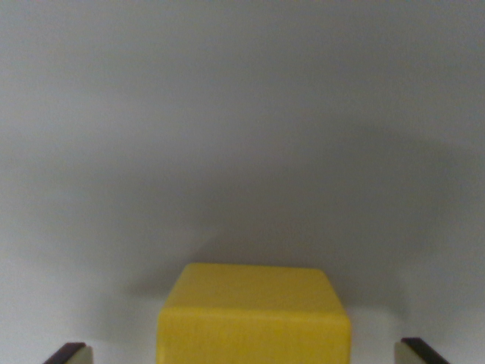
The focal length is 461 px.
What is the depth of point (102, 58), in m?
0.138
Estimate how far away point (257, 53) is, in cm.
13.7
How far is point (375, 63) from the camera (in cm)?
13.6
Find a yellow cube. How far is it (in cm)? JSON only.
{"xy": [254, 315], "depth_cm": 10.3}
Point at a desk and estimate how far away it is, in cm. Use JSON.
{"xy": [242, 114], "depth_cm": 13.9}
